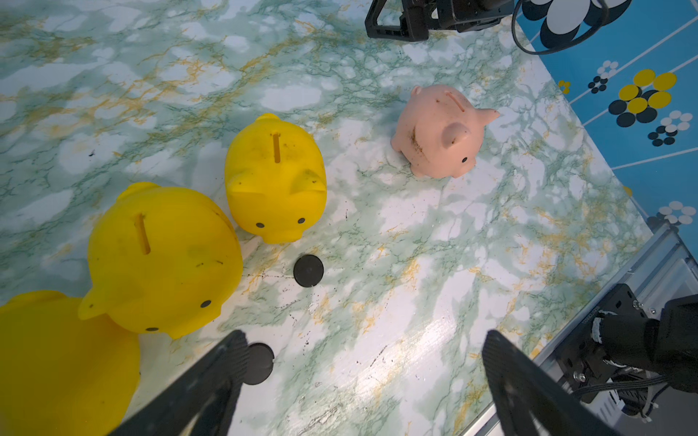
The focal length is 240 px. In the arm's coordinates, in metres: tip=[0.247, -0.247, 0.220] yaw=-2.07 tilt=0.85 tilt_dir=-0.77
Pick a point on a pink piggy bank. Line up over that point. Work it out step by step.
Pink piggy bank: at (440, 130)
Going straight down, the gripper lands at: (310, 313)
Gap right in the image ≈ 0.129 m
Gap up in the image ≈ 0.188 m
Image right, in the arm's axes = (cos(yaw), sin(yaw)) = (cos(-2.07), sin(-2.07)) = (-0.479, -0.878)
Image up, in the arm's axes = (-sin(yaw), cos(yaw)) = (0.878, -0.479)
Move = gap right * image right + gap up * image up = 0.129 * (-0.479, -0.878) + 0.188 * (0.878, -0.479) = (0.103, -0.203) m
New position = tip + move = (0.247, -0.247) + (0.103, -0.203) = (0.350, -0.450) m
Length of the move = sqrt(0.103^2 + (-0.203)^2) = 0.228 m
Lined up already (within 0.02 m)? 0.228 >= 0.02, so no
